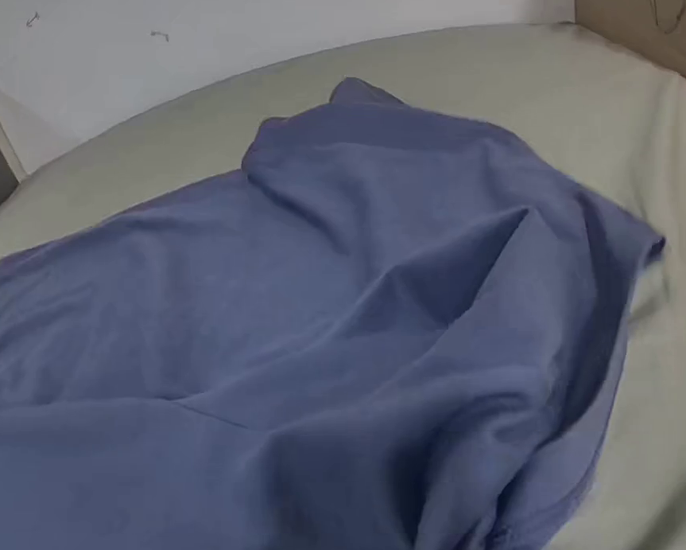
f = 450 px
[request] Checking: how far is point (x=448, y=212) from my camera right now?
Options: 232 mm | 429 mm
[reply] 232 mm
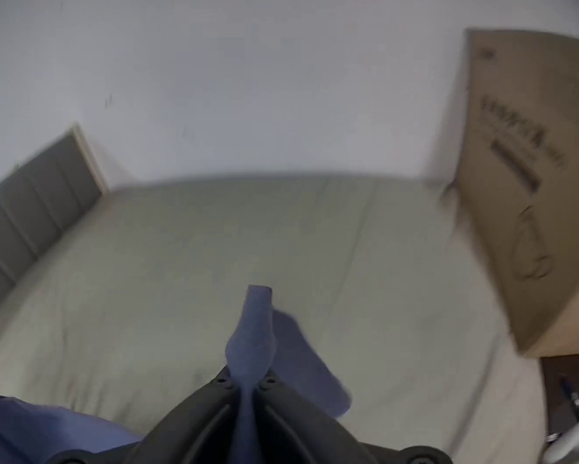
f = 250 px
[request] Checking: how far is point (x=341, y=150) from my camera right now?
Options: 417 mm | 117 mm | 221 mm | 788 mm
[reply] 788 mm
